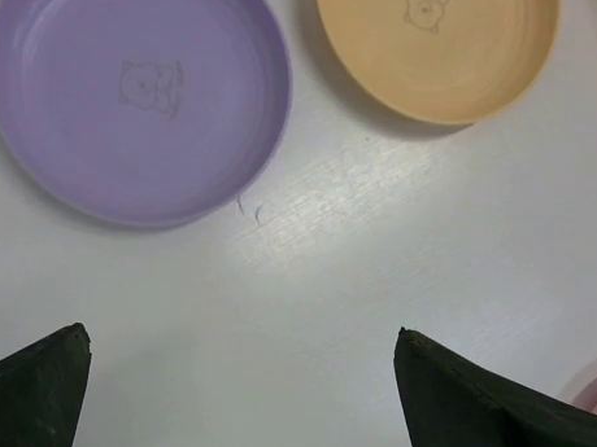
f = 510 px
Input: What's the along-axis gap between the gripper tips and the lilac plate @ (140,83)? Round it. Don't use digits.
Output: twenty-five centimetres
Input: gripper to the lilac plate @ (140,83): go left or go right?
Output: left
